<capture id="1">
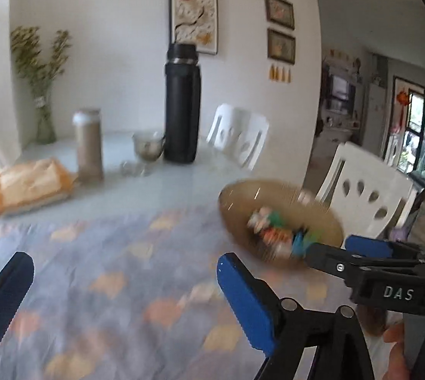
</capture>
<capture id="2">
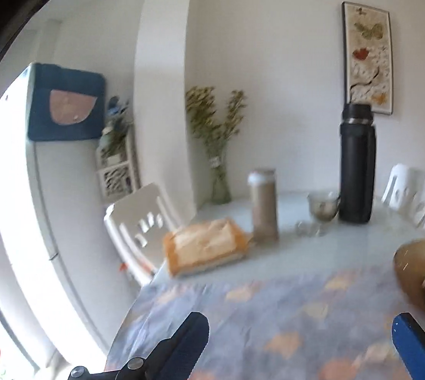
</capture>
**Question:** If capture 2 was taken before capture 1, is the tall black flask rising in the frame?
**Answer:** yes

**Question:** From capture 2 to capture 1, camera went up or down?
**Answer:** down

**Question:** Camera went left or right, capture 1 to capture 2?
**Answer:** left

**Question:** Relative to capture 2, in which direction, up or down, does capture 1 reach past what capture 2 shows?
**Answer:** down

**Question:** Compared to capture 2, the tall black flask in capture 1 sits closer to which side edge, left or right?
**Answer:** left

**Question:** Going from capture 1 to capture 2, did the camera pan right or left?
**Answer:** left

